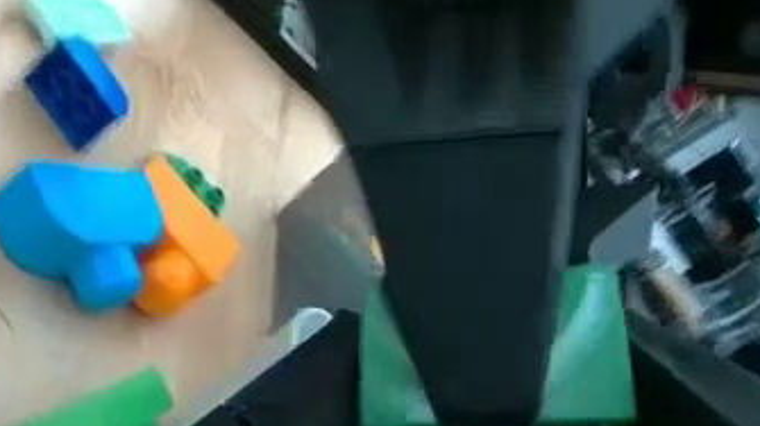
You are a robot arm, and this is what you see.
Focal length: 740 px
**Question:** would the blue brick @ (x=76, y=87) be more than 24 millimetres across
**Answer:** Yes.

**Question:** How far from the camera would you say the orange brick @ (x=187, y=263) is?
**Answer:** 338 millimetres, roughly.

